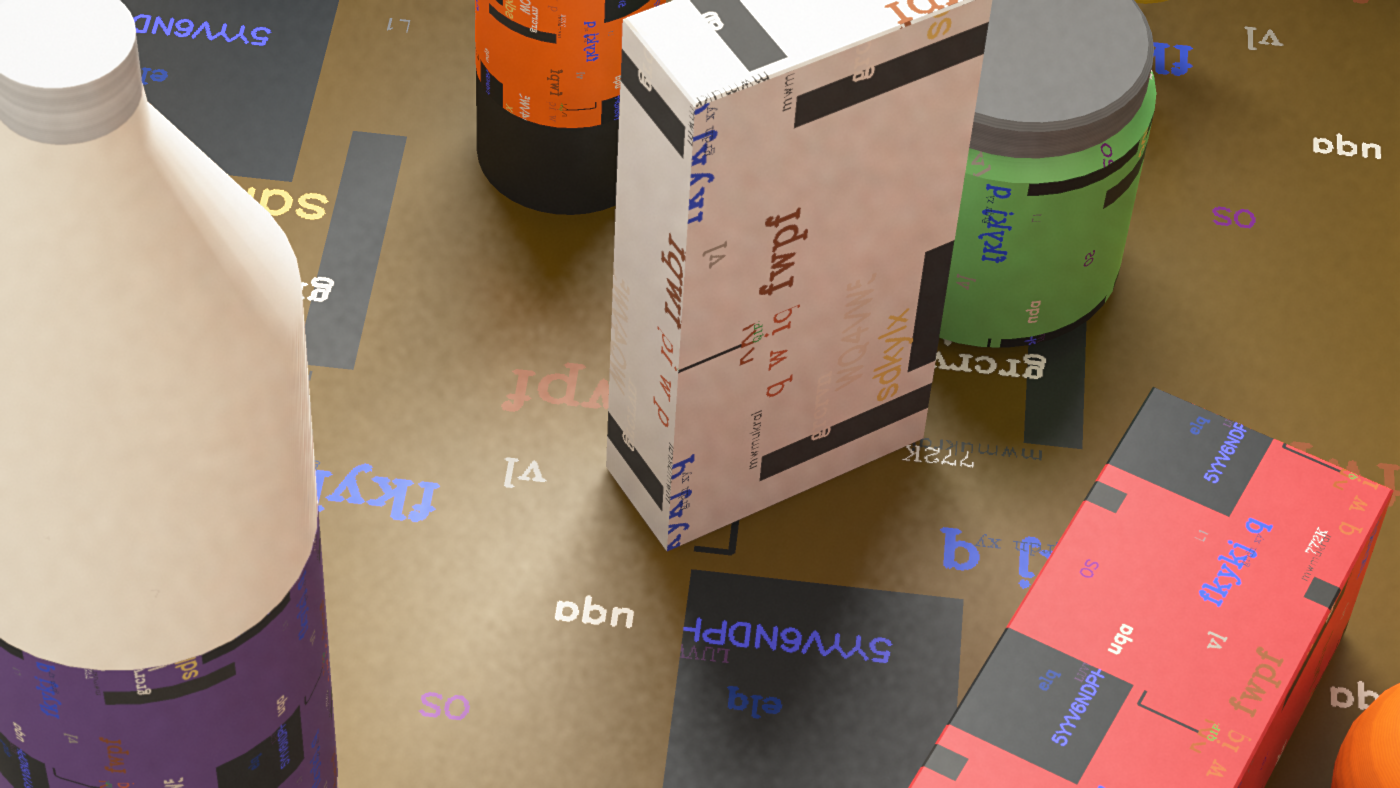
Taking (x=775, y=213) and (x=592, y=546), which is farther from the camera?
(x=592, y=546)

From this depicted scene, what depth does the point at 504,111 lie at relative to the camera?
39.58 inches

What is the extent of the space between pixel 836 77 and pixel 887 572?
0.18 metres

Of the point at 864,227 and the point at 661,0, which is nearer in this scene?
the point at 864,227

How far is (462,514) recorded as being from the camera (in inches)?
37.38

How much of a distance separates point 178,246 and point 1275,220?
19.30 inches

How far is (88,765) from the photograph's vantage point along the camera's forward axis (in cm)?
75.1

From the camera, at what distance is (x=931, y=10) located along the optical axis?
828 millimetres

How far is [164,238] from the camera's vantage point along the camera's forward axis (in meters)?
0.65

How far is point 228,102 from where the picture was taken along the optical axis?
3.467ft

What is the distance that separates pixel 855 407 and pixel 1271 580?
14.4 cm

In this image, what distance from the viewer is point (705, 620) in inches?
36.55

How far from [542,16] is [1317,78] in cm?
28.8

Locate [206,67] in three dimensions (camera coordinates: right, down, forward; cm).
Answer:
(-16.6, -11.0, 106.7)

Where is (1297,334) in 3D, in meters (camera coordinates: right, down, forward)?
(0.191, -0.019, 1.012)

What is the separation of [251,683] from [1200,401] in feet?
1.20

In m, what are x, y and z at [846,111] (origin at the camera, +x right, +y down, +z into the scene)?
(0.039, -0.075, 0.837)

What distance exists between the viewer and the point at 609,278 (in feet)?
3.33

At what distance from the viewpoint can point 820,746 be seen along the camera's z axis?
90.2cm

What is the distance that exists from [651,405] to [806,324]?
0.05 metres
